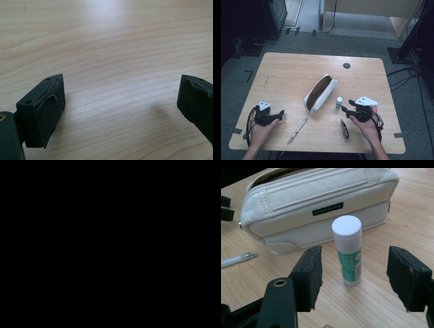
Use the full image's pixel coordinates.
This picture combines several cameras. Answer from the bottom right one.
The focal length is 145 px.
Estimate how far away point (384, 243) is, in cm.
23.0
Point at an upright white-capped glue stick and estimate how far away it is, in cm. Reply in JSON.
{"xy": [349, 254], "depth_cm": 14.0}
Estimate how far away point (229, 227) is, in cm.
29.9
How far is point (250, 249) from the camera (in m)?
0.252
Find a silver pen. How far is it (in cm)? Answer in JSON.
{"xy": [227, 262], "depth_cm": 22.7}
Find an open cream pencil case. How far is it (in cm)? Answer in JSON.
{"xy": [319, 204], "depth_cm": 16.8}
